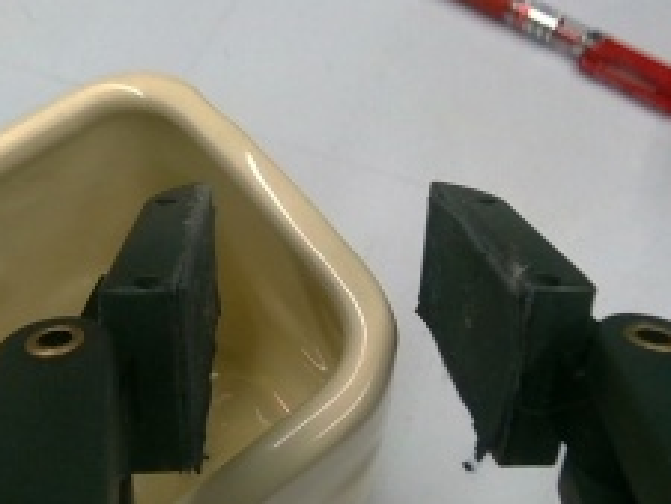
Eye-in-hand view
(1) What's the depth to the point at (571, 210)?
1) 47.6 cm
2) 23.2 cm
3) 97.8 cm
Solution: 2
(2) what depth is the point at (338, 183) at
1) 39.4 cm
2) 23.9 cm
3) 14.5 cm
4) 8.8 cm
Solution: 2
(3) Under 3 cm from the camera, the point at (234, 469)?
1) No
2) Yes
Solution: 1
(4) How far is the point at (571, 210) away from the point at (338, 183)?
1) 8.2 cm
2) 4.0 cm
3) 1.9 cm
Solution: 1
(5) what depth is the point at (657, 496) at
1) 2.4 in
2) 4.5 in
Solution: 1
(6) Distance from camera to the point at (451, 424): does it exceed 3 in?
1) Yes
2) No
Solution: 1
